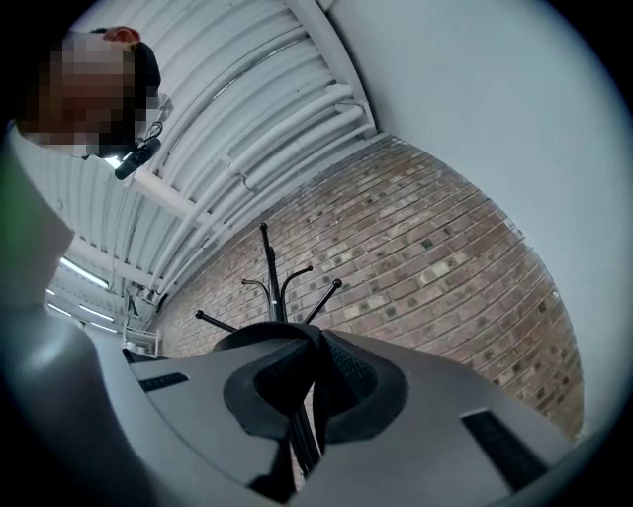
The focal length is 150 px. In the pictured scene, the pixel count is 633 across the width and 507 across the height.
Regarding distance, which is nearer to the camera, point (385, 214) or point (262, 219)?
point (385, 214)

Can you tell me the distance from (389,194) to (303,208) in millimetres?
554

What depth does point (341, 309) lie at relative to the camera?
577 millimetres

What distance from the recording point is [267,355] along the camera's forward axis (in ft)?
0.202

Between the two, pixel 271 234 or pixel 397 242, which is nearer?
pixel 397 242

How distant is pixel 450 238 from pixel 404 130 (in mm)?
842

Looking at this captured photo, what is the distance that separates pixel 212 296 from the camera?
1102 mm

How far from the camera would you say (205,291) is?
1.206 meters

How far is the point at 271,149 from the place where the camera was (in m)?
0.876

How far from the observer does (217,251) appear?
1.431 metres

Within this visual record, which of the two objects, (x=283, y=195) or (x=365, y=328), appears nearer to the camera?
(x=365, y=328)

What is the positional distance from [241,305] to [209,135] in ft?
4.611

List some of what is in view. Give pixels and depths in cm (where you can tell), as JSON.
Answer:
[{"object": "strap", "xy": [315, 376]}, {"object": "coat rack", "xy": [273, 288], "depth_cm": 42.3}]

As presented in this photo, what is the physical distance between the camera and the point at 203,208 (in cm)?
100.3

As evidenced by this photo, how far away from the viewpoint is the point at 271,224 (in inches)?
42.92

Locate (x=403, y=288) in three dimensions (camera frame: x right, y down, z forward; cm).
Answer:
(30.5, 12.3, 50.0)

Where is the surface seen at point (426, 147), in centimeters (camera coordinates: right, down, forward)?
(65.0, -65.9, 67.1)

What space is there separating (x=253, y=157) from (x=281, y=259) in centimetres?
71.3
